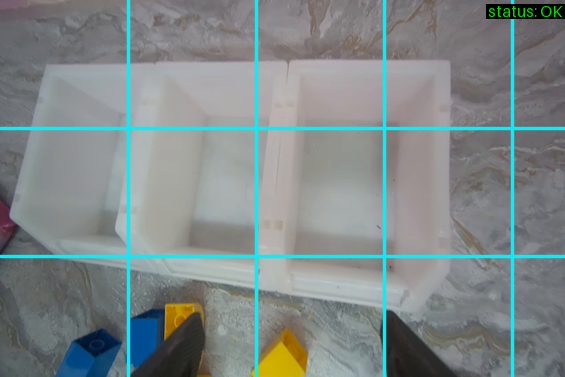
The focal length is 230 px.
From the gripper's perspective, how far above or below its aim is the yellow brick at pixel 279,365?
Down 12.4 cm.
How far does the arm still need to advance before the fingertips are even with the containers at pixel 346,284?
7.5 cm.
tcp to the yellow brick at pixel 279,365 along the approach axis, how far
5.3 cm.
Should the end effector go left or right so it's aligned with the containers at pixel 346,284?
Right.
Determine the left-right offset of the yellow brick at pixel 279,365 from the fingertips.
Left 0.9 cm.
